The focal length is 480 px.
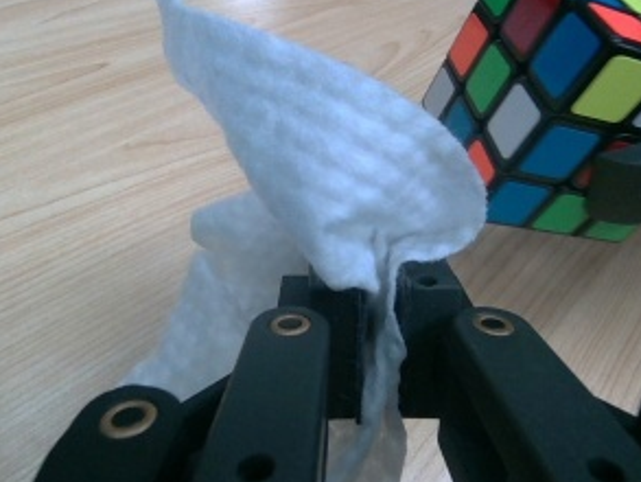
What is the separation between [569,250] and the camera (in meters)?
0.22

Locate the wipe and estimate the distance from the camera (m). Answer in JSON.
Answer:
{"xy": [338, 191], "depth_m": 0.083}

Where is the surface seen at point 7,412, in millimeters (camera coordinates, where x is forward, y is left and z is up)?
(130, 87, -48)

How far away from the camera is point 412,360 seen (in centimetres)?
7.9

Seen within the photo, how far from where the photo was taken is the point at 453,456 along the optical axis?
7.5 centimetres

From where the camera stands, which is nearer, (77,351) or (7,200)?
(77,351)

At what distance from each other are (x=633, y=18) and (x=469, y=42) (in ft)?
0.14

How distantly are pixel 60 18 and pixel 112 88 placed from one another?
6.6 cm

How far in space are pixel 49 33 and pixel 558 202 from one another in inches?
9.82

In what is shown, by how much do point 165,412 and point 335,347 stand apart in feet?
0.11

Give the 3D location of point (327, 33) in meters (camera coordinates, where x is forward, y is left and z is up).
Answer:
(0.292, -0.004, 0.129)

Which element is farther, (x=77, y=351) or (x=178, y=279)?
(x=178, y=279)

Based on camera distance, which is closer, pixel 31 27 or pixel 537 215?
pixel 537 215

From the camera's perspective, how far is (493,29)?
127mm

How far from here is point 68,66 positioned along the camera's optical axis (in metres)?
0.23

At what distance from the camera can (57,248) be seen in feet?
0.54

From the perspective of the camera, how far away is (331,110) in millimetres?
82

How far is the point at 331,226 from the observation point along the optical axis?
0.276 ft
